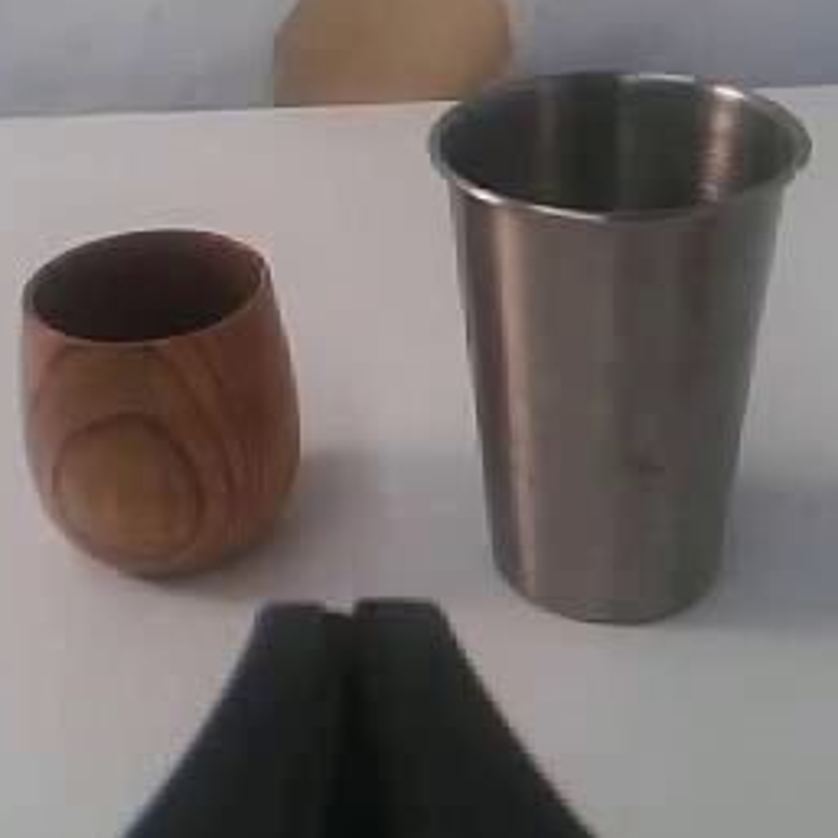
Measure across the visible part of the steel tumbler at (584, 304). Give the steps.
True size ~ 13.3 cm
Edge pixels: (521, 594), (635, 75)
Size in pixels = sqrt((635 - 521)**2 + (594 - 75)**2) = 531 px
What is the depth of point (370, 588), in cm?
41.1
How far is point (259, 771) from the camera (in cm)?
8.9
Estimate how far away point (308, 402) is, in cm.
49.4
